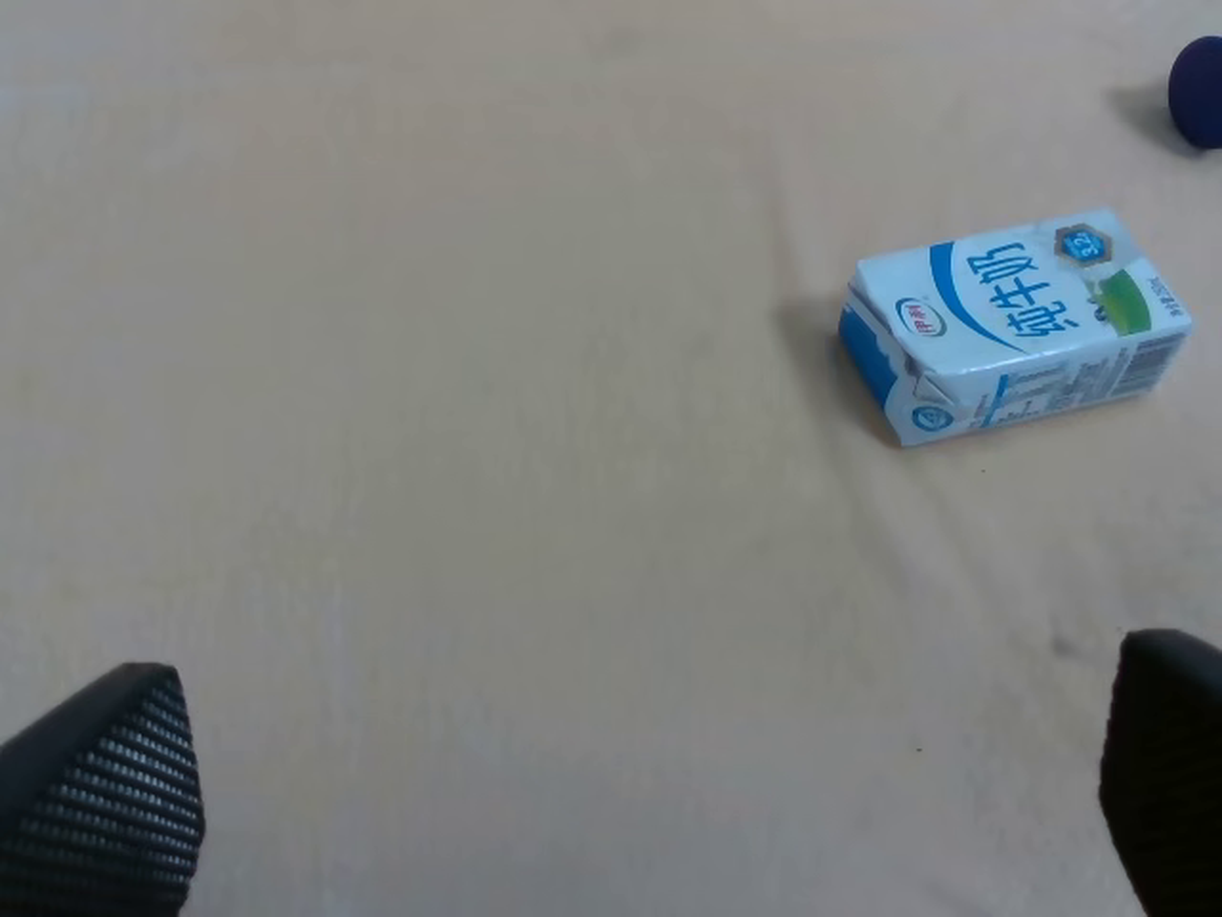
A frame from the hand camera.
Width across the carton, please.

0.071m.

